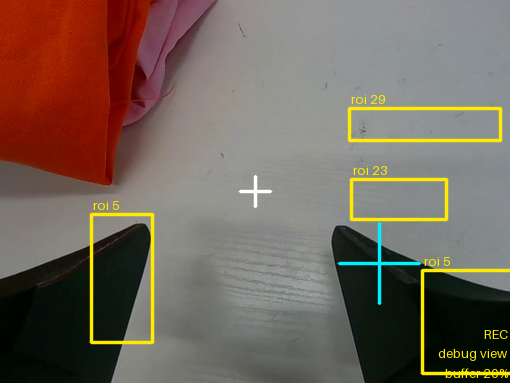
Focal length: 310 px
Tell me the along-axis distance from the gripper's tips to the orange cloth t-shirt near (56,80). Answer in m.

That'd be 0.07 m.

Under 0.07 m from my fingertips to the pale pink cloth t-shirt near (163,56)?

no

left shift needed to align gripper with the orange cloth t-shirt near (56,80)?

yes

